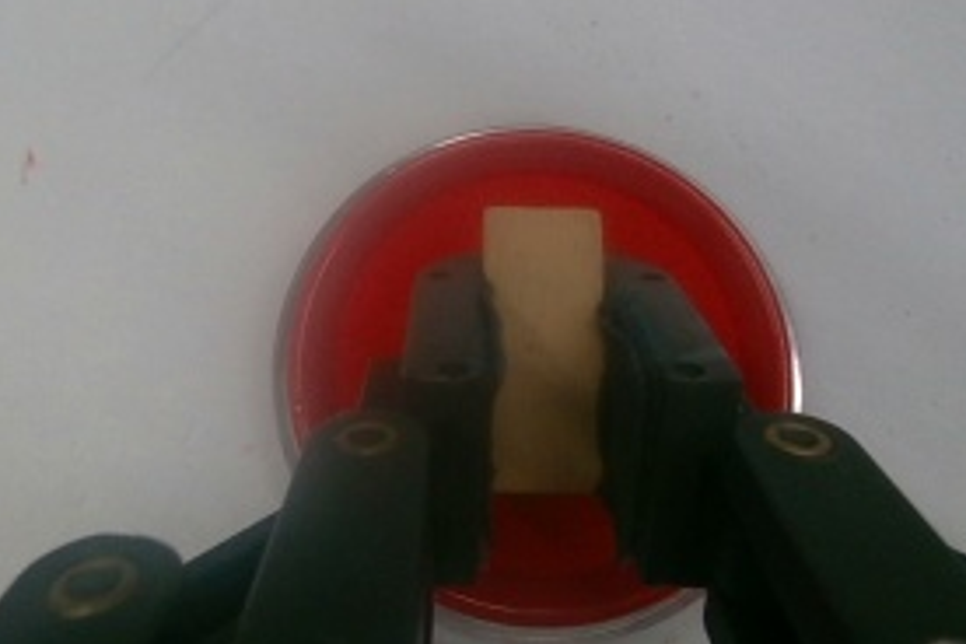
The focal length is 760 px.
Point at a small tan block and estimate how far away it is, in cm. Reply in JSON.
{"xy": [544, 337], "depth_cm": 9.3}
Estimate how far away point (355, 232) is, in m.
0.12
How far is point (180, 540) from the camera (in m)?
0.12
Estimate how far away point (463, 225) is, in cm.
12.1
